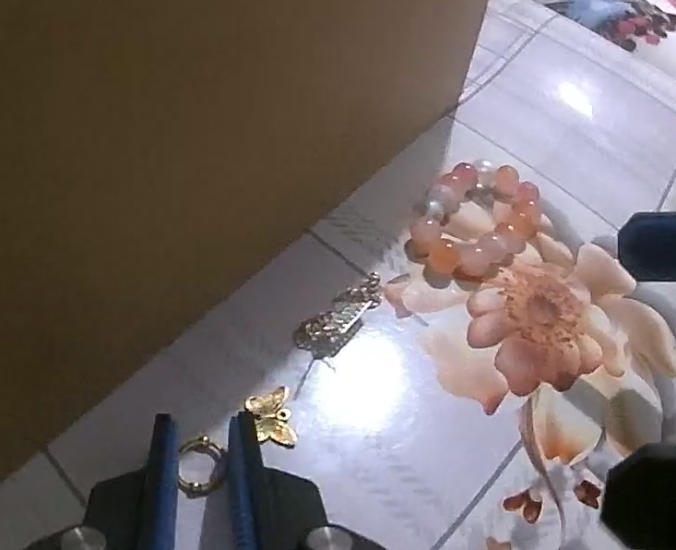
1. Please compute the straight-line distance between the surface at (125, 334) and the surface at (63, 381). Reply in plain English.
Looks like 18 millimeters.
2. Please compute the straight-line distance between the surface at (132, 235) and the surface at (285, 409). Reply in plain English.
Looks like 60 millimeters.
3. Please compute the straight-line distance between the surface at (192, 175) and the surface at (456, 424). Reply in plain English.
Looks like 90 millimeters.
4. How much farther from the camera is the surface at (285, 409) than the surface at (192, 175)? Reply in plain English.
33 millimeters more distance.
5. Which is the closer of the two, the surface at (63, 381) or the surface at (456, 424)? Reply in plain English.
The surface at (63, 381), I think.
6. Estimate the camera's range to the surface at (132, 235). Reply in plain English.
It's roughly 97 millimeters from the lens.
